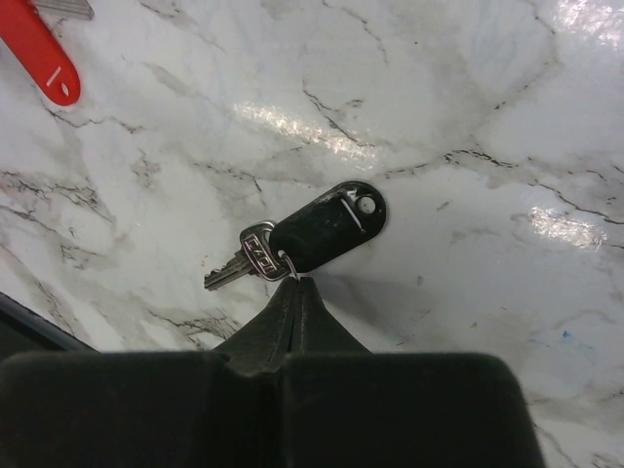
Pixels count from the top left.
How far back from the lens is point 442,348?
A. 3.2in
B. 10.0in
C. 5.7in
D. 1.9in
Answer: C
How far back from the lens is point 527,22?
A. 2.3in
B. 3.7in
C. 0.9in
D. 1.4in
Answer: B
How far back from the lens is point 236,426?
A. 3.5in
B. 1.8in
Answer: B
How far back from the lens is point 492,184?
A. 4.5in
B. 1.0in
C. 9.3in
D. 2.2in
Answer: A
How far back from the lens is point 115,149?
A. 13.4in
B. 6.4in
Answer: B
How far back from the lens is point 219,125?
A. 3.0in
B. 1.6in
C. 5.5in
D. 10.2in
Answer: C
